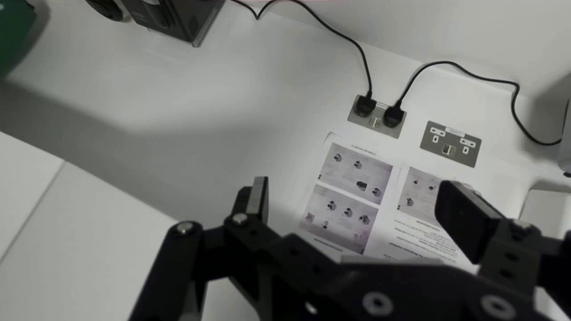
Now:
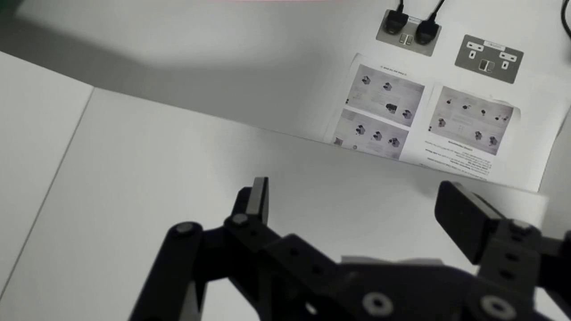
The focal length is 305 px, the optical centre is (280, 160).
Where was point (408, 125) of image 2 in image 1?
[378, 202]
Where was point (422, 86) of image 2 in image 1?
[390, 166]
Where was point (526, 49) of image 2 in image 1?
[482, 137]
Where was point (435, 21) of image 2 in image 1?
[401, 107]
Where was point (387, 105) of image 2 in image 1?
[357, 182]
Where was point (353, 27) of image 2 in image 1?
[327, 108]
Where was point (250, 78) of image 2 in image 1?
[227, 150]
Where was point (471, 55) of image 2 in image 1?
[434, 139]
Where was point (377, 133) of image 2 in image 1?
[348, 209]
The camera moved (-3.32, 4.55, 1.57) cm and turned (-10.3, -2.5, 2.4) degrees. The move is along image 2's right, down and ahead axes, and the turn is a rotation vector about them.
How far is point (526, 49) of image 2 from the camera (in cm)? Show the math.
Match in image 1: (482, 137)
Lens distortion: small
With the camera's turn undone = (482, 137) rotated by (10.3, 2.5, -2.4) degrees = (507, 69)
Shift in y = 69 − 49 = 20 px
Pixels from centre = 69 − 160 = -91 px
Depth = (focal length × move down − pixels from centre × move ahead) / shift = (305 × 4.55 − (-91) × 1.57) / 20 = (1387.75 − (-142.87)) / 20 = 1530.62 / 20 = 76.5 cm
